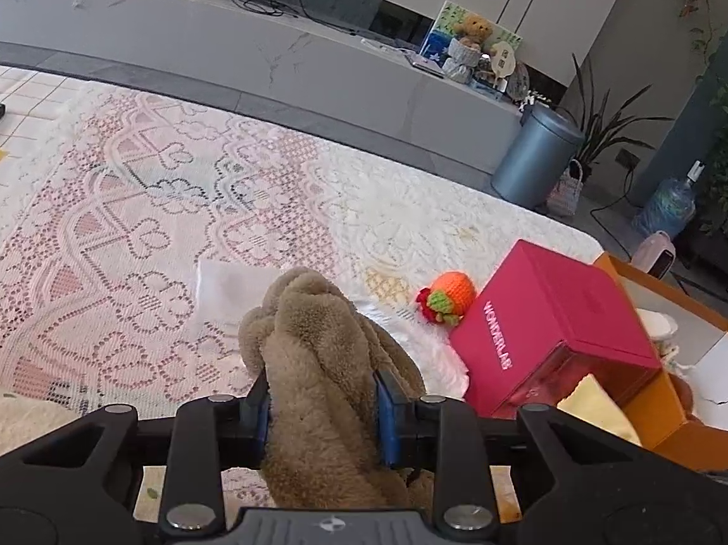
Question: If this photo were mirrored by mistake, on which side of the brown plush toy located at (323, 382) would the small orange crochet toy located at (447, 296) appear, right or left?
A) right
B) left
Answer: B

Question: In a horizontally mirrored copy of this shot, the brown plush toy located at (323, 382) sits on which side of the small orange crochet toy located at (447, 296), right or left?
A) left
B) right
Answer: B

